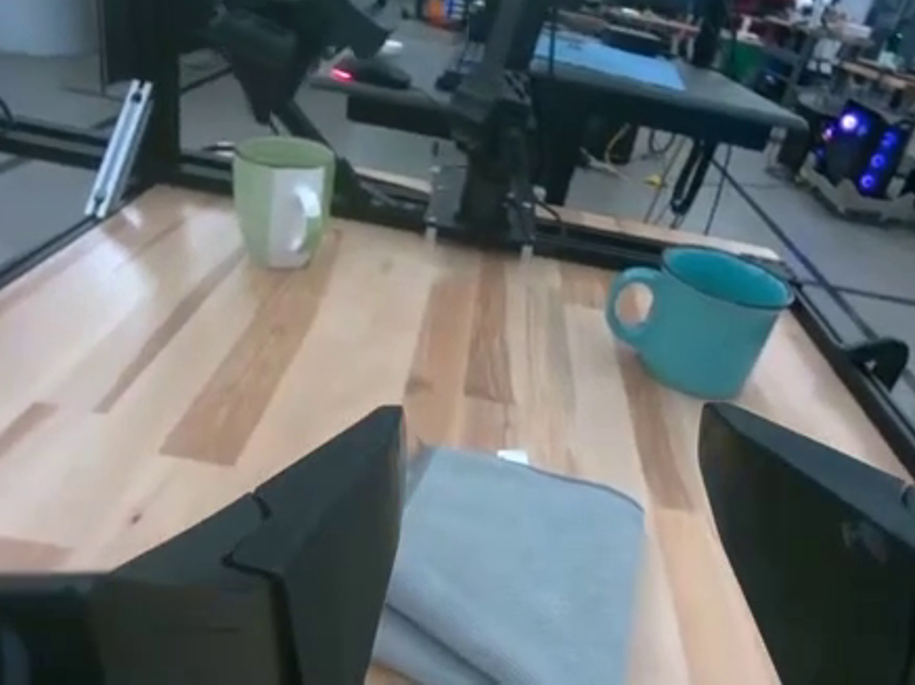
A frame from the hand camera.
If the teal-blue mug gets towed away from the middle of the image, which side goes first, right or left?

right

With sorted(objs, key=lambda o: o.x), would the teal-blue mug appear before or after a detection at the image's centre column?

after

